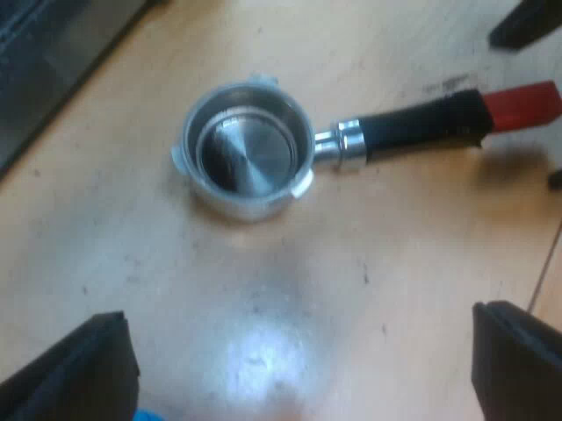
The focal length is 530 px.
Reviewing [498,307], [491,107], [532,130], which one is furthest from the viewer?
[532,130]

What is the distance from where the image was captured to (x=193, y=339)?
9.40 inches

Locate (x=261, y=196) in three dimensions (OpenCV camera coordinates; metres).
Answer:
(-0.013, -0.013, 0.248)

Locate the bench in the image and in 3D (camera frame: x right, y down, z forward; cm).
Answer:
(105,228), at (-8.5, 0.2, 24.9)

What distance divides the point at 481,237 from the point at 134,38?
0.213 m

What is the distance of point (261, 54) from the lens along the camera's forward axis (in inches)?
11.78

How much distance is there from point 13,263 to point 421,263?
192 millimetres

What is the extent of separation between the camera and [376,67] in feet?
1.018

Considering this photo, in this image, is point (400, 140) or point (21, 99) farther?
point (400, 140)

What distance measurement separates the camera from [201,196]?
241 mm

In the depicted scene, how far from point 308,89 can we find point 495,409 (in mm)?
221

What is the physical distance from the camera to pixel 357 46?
0.314 m

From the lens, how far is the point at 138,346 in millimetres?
234

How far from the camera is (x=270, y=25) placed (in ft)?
1.008

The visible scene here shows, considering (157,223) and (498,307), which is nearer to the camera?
(498,307)

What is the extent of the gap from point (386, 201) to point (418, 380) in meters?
0.091

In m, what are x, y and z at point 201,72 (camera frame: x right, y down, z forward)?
(-0.047, -0.082, 0.288)

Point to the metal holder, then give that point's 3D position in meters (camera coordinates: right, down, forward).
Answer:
(248,149), at (-0.019, -0.036, 0.254)

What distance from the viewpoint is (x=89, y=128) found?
10.44 inches
